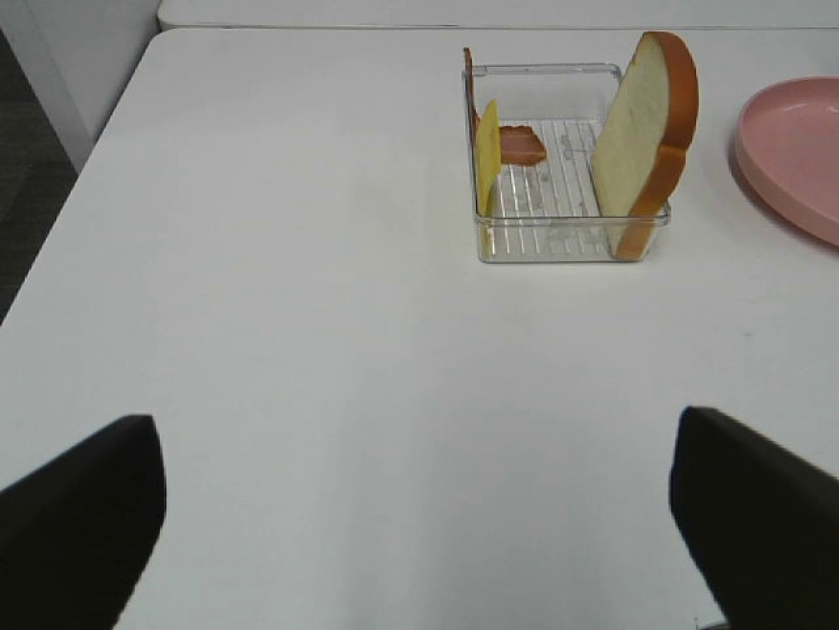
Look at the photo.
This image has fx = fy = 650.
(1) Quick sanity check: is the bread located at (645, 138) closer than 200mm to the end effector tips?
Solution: no
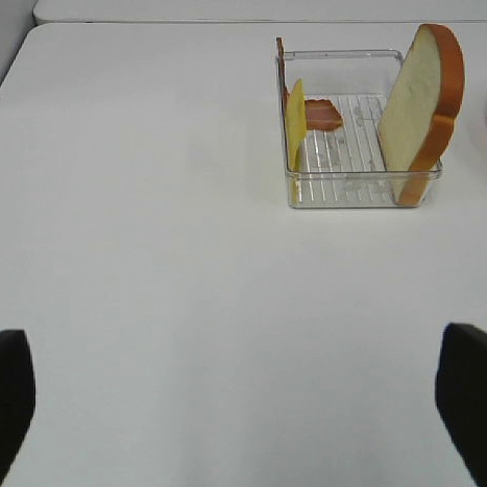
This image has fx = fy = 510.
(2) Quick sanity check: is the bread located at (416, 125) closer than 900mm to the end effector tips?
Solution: yes
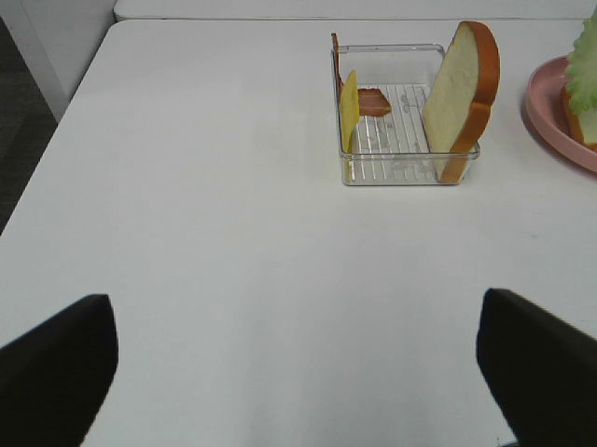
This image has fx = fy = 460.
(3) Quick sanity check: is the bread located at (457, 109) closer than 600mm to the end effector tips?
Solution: yes
